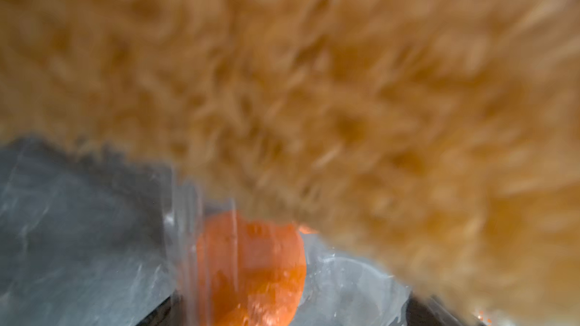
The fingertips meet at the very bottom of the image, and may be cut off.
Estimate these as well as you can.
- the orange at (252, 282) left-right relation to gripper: left
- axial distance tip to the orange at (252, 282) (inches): 0.6
